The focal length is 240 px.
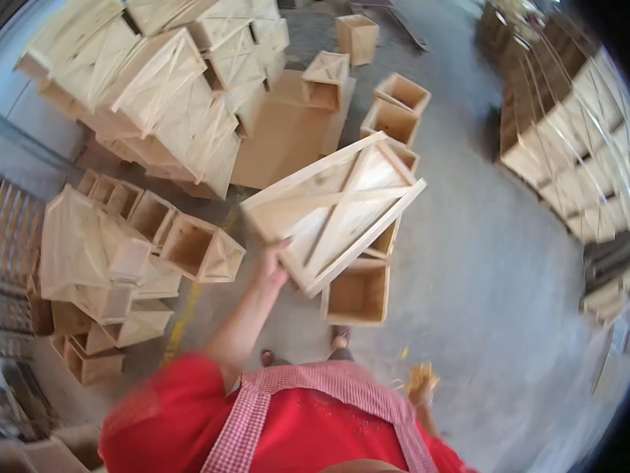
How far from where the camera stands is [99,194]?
0.986 m

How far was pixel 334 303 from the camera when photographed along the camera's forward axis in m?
1.324

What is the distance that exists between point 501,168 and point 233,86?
5.895 ft

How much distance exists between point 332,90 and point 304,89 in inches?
7.67

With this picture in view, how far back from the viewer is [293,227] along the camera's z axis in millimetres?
512

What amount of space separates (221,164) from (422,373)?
4.398ft

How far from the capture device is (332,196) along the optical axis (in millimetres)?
562

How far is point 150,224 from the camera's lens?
975 mm

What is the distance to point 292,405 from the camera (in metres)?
0.217

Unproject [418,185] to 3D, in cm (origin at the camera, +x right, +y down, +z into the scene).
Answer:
(28.9, -13.9, 62.1)

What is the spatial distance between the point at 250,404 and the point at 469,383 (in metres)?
1.744

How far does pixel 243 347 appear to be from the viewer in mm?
402

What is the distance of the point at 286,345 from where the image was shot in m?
1.150

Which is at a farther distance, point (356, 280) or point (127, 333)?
point (356, 280)

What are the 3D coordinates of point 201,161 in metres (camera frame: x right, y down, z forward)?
(-0.540, -0.368, 1.046)

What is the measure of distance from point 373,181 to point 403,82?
0.922 meters

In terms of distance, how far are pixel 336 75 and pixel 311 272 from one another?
1341 mm

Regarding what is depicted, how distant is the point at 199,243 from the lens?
44.13 inches

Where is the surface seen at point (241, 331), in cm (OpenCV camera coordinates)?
(-13.3, 17.8, 41.2)

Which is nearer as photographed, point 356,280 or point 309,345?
point 309,345
